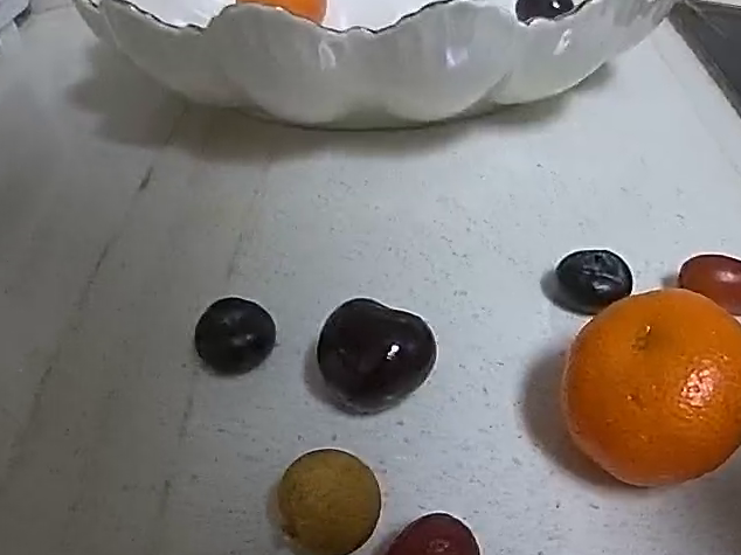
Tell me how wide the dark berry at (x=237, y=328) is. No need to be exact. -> 2 cm.
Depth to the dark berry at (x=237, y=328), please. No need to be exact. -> 19 cm.
